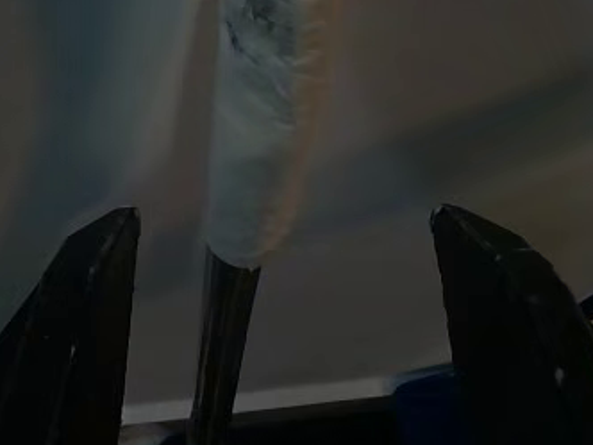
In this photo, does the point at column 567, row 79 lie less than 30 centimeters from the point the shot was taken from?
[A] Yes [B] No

[A] Yes

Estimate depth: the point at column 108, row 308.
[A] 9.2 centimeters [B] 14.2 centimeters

[A] 9.2 centimeters

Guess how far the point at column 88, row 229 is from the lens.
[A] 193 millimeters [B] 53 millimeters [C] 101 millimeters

[C] 101 millimeters

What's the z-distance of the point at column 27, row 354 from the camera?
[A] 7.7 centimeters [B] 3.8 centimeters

[A] 7.7 centimeters

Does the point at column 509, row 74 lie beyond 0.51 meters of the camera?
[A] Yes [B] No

[B] No

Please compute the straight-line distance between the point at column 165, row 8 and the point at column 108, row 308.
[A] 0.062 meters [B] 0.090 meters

[B] 0.090 meters

